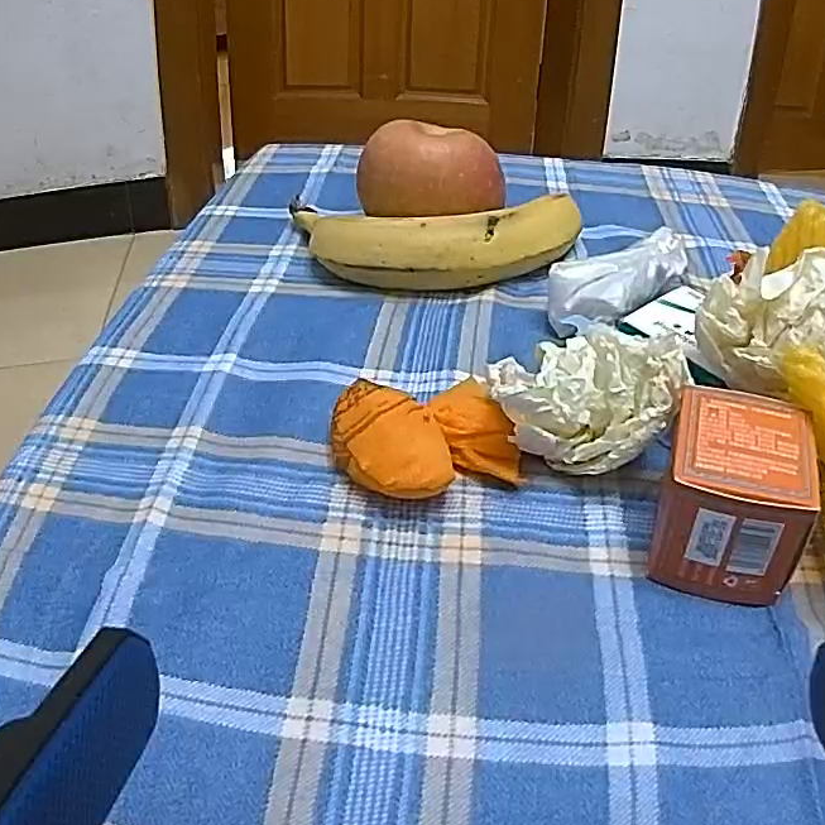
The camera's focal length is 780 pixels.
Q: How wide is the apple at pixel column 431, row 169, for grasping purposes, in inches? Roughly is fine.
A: about 3 inches
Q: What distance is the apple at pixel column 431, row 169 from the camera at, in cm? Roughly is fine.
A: about 36 centimeters
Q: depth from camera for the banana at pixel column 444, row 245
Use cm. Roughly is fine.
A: about 35 centimeters
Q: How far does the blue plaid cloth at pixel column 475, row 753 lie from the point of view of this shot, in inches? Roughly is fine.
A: about 7 inches
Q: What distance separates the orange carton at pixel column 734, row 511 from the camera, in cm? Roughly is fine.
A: about 21 centimeters
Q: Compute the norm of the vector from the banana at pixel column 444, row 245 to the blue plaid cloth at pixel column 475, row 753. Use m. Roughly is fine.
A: about 0.23 meters
